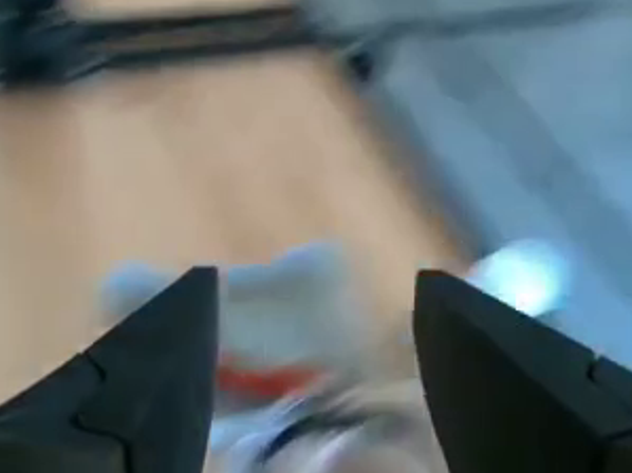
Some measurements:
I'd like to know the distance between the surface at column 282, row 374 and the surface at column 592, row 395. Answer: Around 52.8 cm.
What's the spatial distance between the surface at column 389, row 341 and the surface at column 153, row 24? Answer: roughly 46.1 cm
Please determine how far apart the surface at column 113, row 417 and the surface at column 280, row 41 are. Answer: About 82.5 cm apart.
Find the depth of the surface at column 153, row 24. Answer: The camera is 79.3 cm from the surface at column 153, row 24.
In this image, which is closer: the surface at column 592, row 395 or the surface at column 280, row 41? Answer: I'd say the surface at column 592, row 395.
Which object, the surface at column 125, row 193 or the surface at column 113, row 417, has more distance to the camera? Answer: The more distant is the surface at column 125, row 193.
